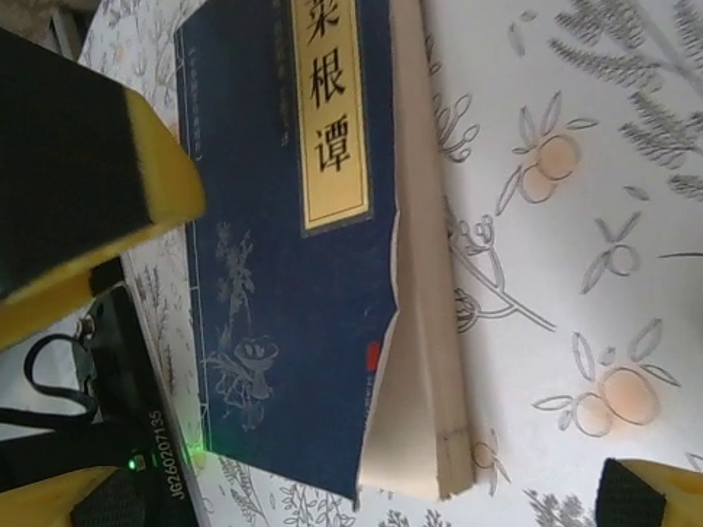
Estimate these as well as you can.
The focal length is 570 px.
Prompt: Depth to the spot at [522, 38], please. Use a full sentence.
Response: From the viewpoint of this photo, the spot at [522, 38] is 5.6 in away.

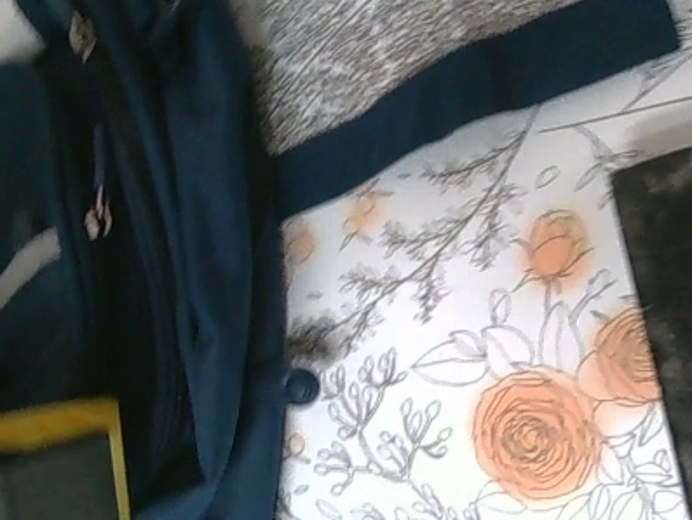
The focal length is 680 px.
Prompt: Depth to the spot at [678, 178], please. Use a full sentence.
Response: From the viewpoint of this photo, the spot at [678, 178] is 6.2 in away.

